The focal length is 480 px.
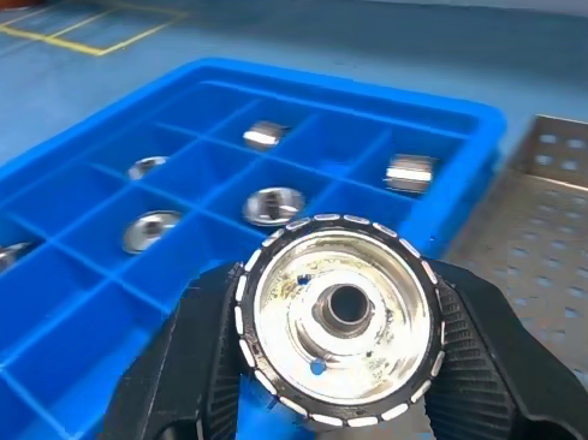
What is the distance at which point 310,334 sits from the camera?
8.0cm

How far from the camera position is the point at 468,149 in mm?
249

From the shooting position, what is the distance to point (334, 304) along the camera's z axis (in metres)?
0.082

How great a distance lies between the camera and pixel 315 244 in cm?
8.7

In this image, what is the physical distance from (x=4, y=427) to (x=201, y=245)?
0.402 ft

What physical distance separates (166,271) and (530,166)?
241 millimetres

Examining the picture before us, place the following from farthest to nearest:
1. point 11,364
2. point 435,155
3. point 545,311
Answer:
point 435,155, point 545,311, point 11,364

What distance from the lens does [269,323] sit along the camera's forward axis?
0.262 feet

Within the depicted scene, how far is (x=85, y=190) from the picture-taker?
0.993 feet

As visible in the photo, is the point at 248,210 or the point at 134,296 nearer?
the point at 134,296

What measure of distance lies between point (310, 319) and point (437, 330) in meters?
0.021

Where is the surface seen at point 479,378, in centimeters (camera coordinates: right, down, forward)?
(2.6, 2.2, 6.7)

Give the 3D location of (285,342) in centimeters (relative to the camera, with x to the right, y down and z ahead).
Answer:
(-0.1, 2.0, 7.9)

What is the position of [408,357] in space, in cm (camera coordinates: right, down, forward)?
(1.9, 2.2, 7.8)

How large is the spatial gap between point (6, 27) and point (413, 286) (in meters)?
0.919

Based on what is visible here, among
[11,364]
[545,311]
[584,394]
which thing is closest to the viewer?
[584,394]

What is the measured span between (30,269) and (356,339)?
212 mm

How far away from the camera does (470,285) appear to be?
0.081 metres

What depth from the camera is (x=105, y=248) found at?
0.266 meters

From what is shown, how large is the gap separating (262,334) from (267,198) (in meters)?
0.202

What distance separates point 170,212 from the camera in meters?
0.273

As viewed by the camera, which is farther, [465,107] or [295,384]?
[465,107]

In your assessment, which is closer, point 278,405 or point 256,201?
point 278,405
